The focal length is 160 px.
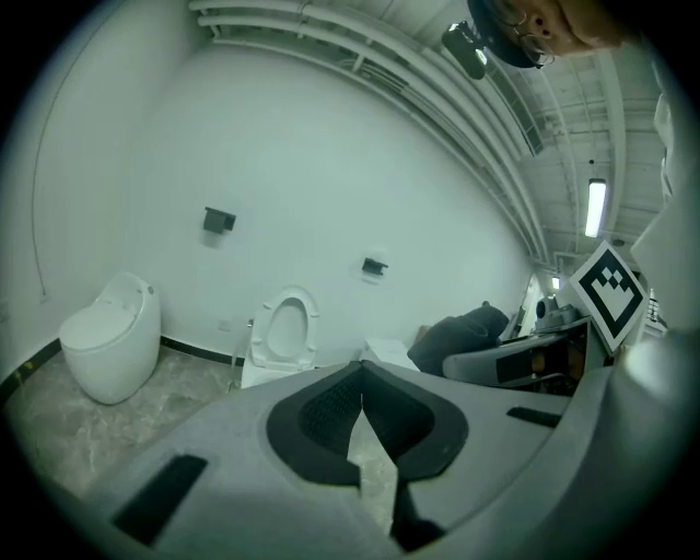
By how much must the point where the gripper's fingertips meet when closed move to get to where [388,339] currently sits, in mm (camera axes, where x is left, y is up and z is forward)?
(-280, -473, 1311)

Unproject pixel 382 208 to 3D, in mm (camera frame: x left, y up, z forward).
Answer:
(-206, 584, 1259)

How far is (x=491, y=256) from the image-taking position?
6.705 ft

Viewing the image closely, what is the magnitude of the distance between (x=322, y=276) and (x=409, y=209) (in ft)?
3.099

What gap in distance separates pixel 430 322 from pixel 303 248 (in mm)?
1541

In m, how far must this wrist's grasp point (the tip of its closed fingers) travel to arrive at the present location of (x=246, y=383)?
0.789

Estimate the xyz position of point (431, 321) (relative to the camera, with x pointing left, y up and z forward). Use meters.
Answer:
(-0.854, -0.459, 1.771)

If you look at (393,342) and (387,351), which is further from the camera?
(393,342)

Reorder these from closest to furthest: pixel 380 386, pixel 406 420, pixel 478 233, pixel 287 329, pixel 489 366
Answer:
pixel 406 420, pixel 380 386, pixel 489 366, pixel 287 329, pixel 478 233

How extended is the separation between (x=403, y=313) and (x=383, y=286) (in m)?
0.387

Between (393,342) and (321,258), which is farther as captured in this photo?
(393,342)

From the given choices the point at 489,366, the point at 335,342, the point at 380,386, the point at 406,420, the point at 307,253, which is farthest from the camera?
the point at 335,342

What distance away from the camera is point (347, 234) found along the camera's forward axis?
1.202 m

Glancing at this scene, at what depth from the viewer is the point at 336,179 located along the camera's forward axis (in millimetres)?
1078

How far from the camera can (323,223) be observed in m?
1.119

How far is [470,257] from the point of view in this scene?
1.825 m

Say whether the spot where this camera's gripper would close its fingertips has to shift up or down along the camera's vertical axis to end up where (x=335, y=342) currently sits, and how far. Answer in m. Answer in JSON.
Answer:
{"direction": "down", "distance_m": 0.480}

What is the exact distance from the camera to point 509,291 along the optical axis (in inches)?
102.12

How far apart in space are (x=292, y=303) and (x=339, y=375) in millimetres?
842

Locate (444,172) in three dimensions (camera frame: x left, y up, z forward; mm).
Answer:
(-909, 1126, 1415)

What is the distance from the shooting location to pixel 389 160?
3.884 ft

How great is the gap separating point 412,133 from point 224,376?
2549mm

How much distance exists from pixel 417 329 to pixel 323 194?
158.7 centimetres

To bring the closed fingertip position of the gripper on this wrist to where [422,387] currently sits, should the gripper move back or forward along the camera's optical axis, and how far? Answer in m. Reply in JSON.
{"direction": "back", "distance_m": 0.042}

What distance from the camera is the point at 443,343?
0.140 metres

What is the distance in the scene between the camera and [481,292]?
2.110 metres

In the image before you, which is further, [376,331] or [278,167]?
[376,331]
